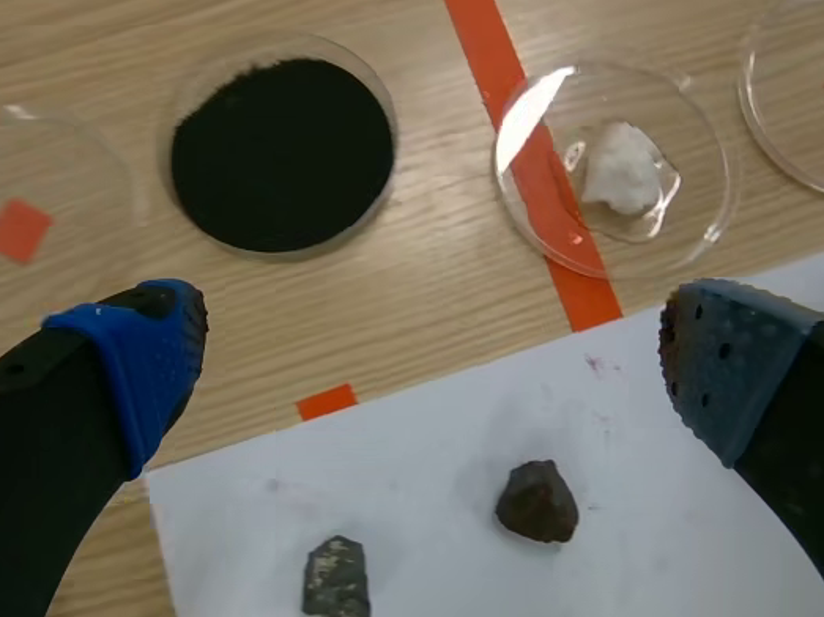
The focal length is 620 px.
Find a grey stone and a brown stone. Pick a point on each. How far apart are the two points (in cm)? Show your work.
Grey stone: pixel (334, 580), depth ≈ 18.9 cm
Brown stone: pixel (538, 501), depth ≈ 19.3 cm
Difference across the image ≈ 6.7 cm
Depth difference = 19.3 - 18.9 = 0.4 cm
Total distance = √(difference across the image² + depth difference²) = √(6.7² + 0.4²) = 6.7 cm
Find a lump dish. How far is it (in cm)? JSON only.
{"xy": [613, 169], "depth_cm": 22.3}
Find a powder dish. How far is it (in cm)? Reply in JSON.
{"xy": [281, 153], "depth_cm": 23.4}
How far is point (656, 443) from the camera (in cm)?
21.6
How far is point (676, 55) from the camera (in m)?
0.250
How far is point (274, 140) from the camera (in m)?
0.236
